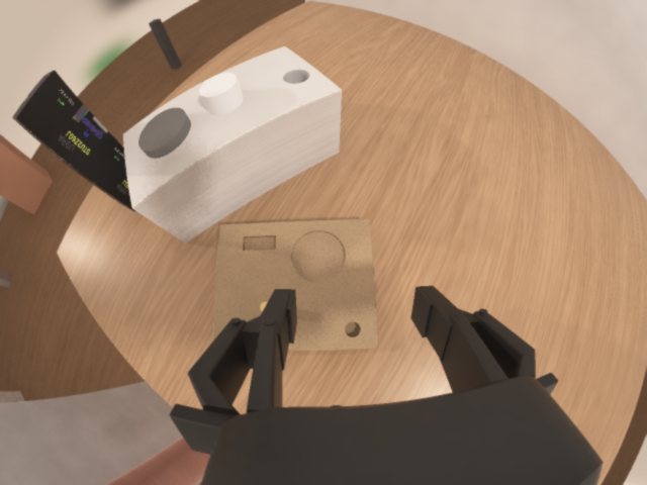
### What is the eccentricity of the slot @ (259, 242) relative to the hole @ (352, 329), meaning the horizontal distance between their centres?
9.9cm

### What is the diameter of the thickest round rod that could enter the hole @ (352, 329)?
1.2cm

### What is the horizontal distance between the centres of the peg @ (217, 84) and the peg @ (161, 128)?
5.2cm

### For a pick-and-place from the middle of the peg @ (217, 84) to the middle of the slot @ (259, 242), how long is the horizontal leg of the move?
9.4cm

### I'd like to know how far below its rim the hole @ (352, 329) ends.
0.6cm

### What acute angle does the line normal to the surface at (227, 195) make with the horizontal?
0°

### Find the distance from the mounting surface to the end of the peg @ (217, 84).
1.9cm

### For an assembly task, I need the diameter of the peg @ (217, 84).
2.9cm

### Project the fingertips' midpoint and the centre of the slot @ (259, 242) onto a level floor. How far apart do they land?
8.8cm

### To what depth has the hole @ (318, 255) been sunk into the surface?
0.3cm

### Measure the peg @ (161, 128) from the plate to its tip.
0.9cm

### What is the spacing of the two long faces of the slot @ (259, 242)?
1.2cm

